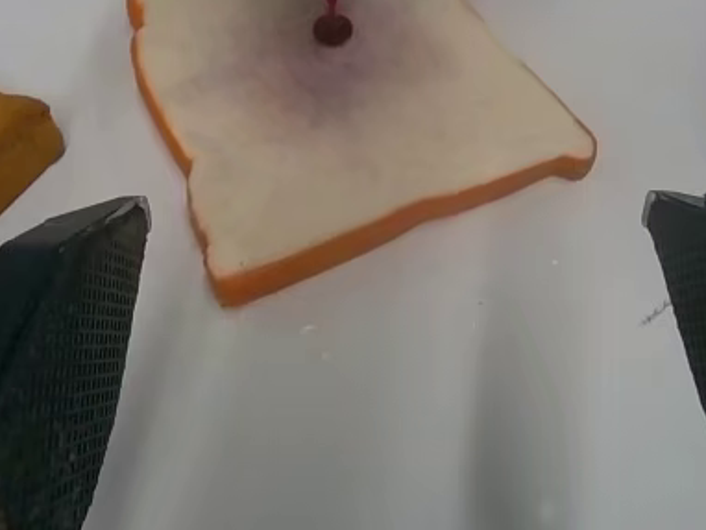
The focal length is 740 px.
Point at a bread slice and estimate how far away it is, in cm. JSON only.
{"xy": [313, 150], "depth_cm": 19.6}
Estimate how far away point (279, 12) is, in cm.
22.8
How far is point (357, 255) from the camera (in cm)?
18.5
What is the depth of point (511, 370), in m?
0.17
